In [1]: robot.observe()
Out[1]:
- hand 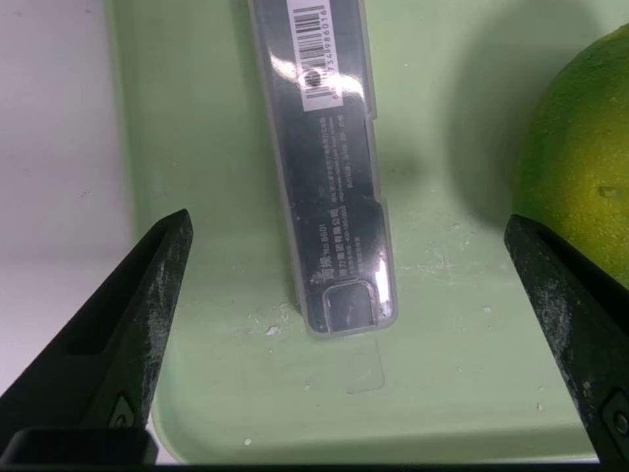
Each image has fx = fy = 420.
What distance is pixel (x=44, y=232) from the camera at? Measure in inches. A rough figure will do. The camera depth at pixel (x=44, y=232) is 6 inches.
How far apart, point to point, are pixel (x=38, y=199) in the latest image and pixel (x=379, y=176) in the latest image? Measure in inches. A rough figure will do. Between pixel (x=38, y=199) in the latest image and pixel (x=379, y=176) in the latest image, the distance is 5 inches.
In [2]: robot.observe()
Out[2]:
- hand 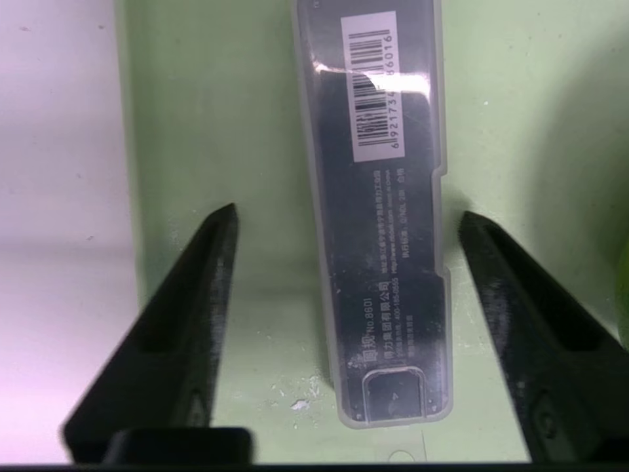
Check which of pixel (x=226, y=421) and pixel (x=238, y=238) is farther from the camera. Of pixel (x=226, y=421) and pixel (x=238, y=238), the one with the larger depth is pixel (x=226, y=421).
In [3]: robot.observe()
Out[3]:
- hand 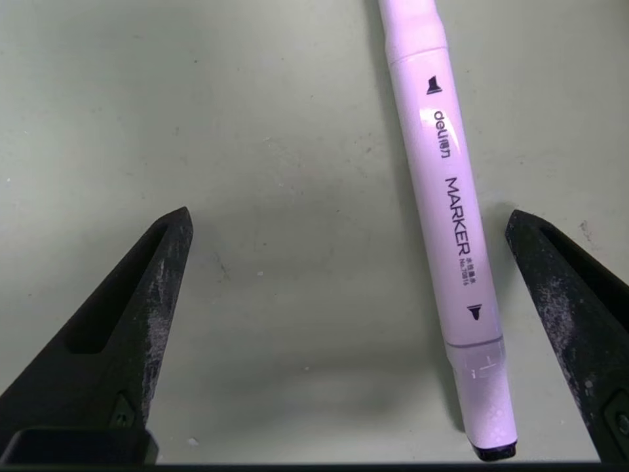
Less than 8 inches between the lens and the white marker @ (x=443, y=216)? Yes.
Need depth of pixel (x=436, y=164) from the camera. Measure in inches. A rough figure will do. The photo places pixel (x=436, y=164) at a depth of 4 inches.
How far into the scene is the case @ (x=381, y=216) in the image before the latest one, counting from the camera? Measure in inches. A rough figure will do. In camera coordinates, the case @ (x=381, y=216) in the image before the latest one has a depth of 4 inches.
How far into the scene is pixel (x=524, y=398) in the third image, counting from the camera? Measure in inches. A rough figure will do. Judging by eye, pixel (x=524, y=398) in the third image is 5 inches from the camera.
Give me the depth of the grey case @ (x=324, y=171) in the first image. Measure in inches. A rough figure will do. The grey case @ (x=324, y=171) in the first image has a depth from the camera of 6 inches.
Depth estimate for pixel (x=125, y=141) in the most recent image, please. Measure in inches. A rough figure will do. Relative to the camera, pixel (x=125, y=141) in the most recent image sits at a depth of 5 inches.
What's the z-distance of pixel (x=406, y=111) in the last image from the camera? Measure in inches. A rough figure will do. Relative to the camera, pixel (x=406, y=111) in the last image sits at a depth of 4 inches.
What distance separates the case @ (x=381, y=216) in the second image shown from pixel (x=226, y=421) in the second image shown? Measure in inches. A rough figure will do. Pixel (x=226, y=421) in the second image shown lies at a distance from the case @ (x=381, y=216) in the second image shown of about 4 inches.
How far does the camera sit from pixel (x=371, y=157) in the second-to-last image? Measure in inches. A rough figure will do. The z-distance from the camera to pixel (x=371, y=157) in the second-to-last image is 4 inches.
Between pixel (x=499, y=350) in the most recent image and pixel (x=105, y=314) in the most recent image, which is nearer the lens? In the comparison between pixel (x=105, y=314) in the most recent image and pixel (x=499, y=350) in the most recent image, the closer to the camera is pixel (x=105, y=314) in the most recent image.
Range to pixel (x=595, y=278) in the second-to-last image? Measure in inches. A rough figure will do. The camera is separated from pixel (x=595, y=278) in the second-to-last image by 5 inches.
